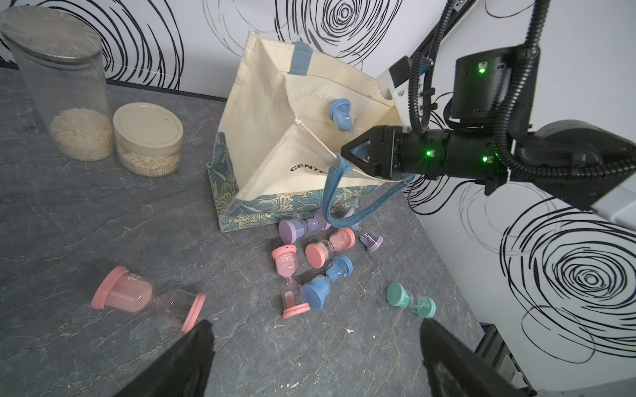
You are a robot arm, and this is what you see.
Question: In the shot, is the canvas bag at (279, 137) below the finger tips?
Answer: No

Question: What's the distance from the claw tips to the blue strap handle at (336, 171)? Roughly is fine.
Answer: 0.19m

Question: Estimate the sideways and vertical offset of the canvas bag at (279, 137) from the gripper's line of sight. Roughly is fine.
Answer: Left 0.04m / up 0.04m

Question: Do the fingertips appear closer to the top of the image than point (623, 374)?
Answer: Yes

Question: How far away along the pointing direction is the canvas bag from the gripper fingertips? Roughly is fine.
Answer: 0.17m

